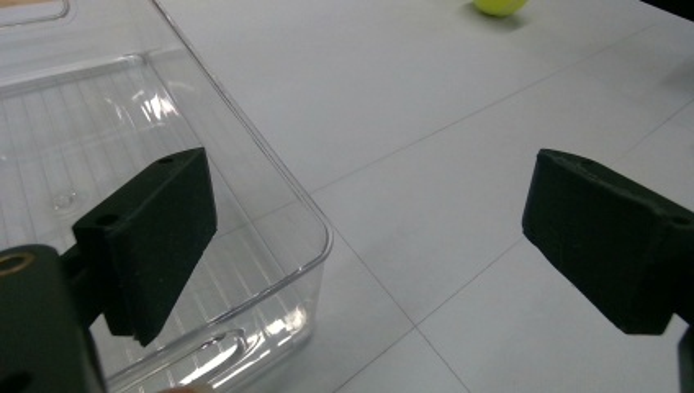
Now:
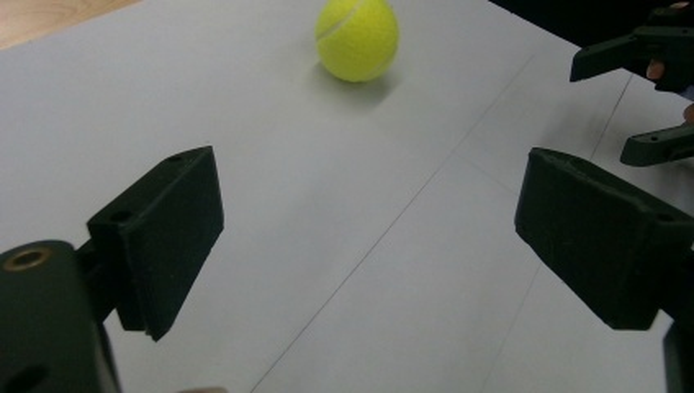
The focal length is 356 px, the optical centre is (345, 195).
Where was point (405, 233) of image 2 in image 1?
[532, 95]
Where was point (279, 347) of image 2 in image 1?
[441, 122]
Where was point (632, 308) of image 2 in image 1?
on the gripper
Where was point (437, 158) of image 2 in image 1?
[560, 66]
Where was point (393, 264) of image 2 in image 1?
[523, 107]
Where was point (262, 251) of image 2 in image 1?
[429, 80]
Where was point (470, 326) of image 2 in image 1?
[583, 150]
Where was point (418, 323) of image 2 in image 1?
[541, 138]
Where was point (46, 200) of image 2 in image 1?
[294, 33]
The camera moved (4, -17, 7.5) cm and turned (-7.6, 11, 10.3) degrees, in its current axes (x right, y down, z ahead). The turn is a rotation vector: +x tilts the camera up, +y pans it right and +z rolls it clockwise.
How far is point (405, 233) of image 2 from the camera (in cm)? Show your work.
Match in image 1: (532, 95)
Lens distortion: small
Without the rotation = (532, 95) rotated by (7.6, -11, -10.3) degrees = (435, 26)
Shift in y = 26 − 233 = -207 px
Pixels from centre = 26 − 195 = -169 px
Depth = (focal length × move down − pixels from centre × move ahead) ÷ shift = (356 × (-17) − (-169) × 7.5) ÷ (-207) = (-6052 − (-1267.5)) ÷ (-207) = -4784.5 ÷ (-207) = 23.1 cm
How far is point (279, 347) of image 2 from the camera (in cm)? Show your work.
Match in image 1: (441, 122)
Lens distortion: small
Without the rotation = (441, 122) rotated by (7.6, -11, -10.3) degrees = (354, 64)
Shift in y = 64 − 347 = -283 px
Pixels from centre = 64 − 195 = -131 px
Depth = (focal length × move down − pixels from centre × move ahead) ÷ shift = (356 × (-17) − (-131) × 7.5) ÷ (-283) = (-6052 − (-982.5)) ÷ (-283) = -5069.5 ÷ (-283) = 17.9 cm
